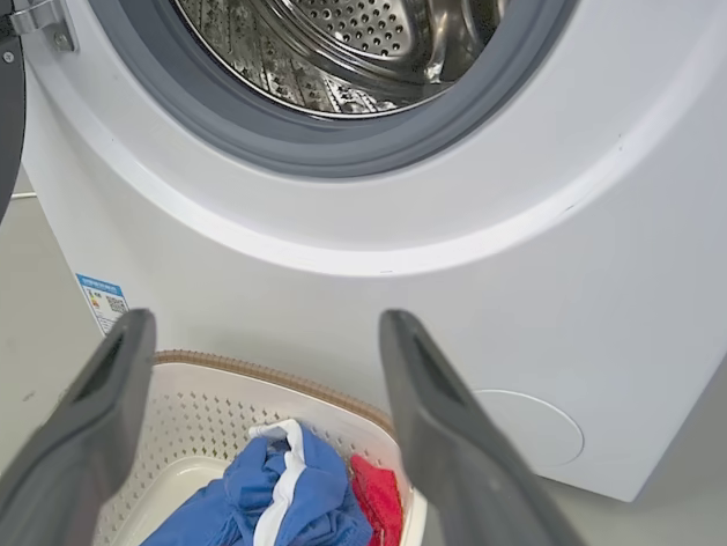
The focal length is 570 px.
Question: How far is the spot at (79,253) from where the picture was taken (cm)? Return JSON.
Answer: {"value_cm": 59.0}

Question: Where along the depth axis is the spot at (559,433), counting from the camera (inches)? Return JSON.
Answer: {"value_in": 20.5}

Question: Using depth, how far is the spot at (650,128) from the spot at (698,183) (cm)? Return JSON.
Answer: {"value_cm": 4.0}

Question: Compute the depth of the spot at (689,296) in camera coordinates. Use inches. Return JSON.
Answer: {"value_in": 15.6}

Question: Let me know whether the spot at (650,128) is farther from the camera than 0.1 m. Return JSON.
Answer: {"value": true}

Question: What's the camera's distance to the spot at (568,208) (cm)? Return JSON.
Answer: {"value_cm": 38.6}

